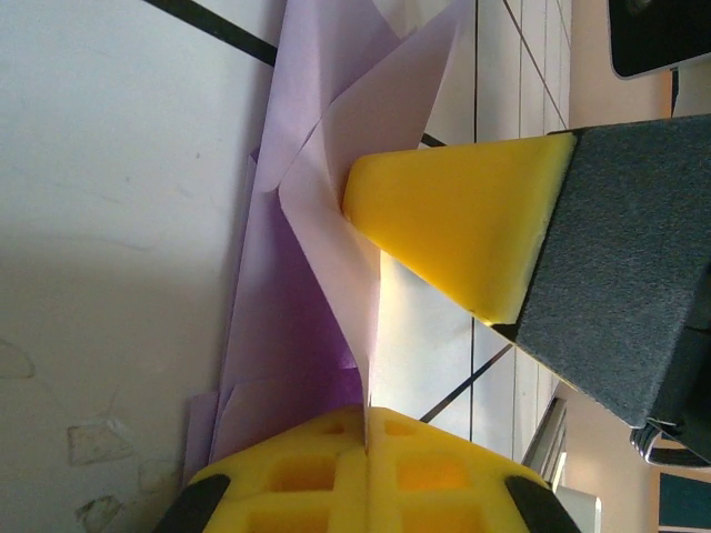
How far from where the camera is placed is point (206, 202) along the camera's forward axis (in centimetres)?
7.3

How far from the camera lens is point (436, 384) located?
0.17 metres

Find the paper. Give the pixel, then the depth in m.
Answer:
(291,333), 0.091 m

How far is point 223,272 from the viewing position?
0.08 metres

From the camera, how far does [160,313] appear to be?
0.07 m

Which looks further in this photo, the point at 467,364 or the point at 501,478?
the point at 467,364

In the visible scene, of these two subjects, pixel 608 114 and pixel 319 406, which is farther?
pixel 608 114

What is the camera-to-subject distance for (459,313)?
19.1 centimetres

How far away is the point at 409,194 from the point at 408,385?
82 millimetres

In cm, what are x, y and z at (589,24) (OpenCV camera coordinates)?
(30.8, -31.9, 56.8)

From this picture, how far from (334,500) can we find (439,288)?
1.54 inches

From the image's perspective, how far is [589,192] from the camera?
0.229 ft

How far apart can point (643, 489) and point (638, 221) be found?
669 millimetres

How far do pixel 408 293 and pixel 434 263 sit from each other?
0.07 metres

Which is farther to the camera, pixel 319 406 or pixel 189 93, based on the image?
pixel 319 406

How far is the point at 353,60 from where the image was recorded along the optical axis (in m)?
0.11

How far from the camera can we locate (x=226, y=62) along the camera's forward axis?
0.249 feet

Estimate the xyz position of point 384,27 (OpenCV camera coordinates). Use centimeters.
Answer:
(0.9, -6.7, 12.0)
